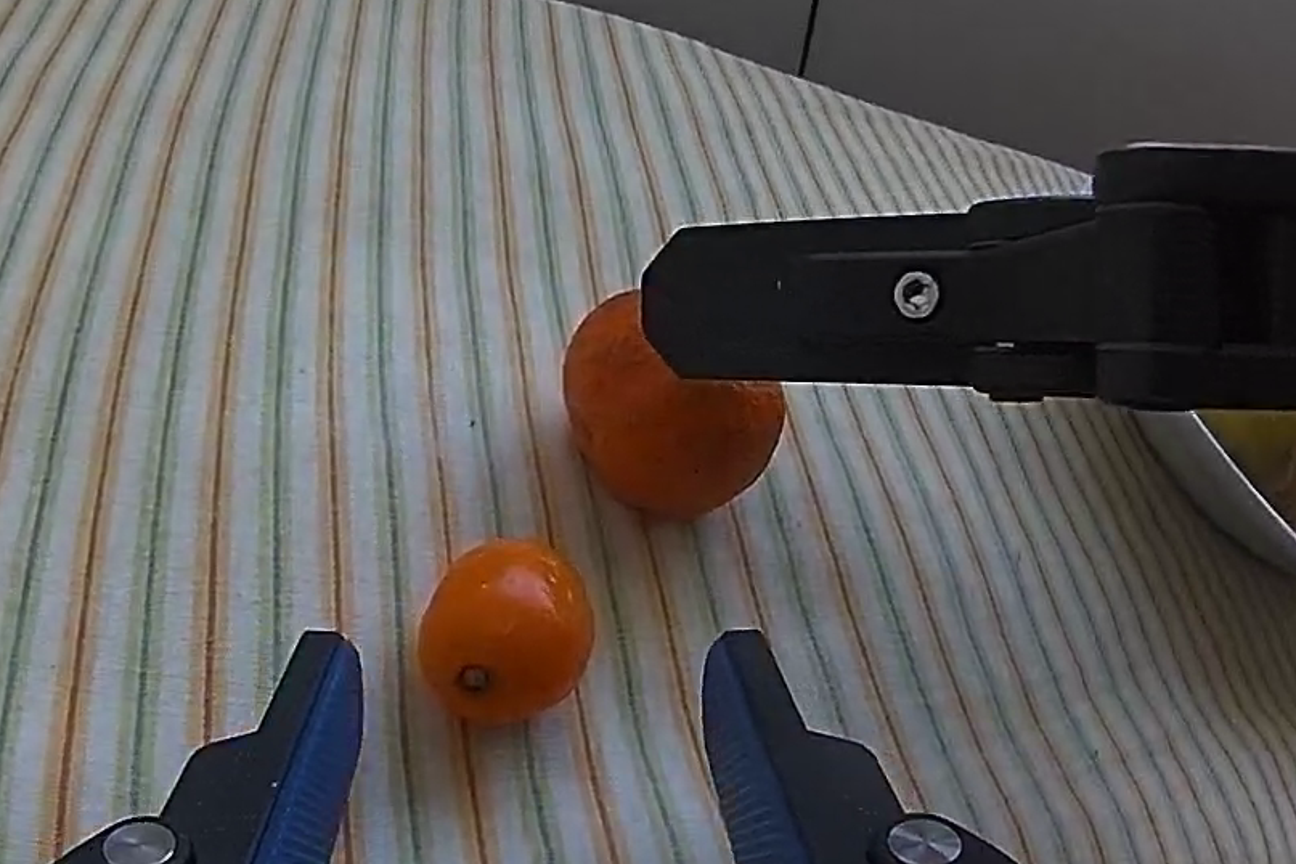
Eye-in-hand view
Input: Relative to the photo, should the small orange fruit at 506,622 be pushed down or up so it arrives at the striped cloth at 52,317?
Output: up
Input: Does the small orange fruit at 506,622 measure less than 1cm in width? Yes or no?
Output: No
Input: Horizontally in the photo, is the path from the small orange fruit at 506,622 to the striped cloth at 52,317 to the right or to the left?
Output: left
